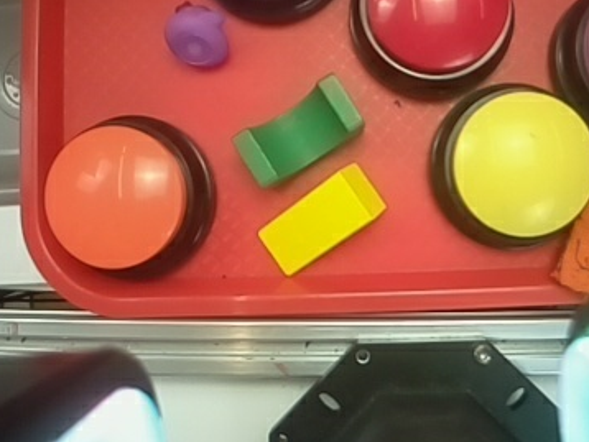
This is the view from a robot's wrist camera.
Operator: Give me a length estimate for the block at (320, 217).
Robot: Probably 6.4 cm.
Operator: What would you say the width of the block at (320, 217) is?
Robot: Just about 2.9 cm.
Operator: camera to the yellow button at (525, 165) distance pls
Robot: It's about 25.6 cm away.
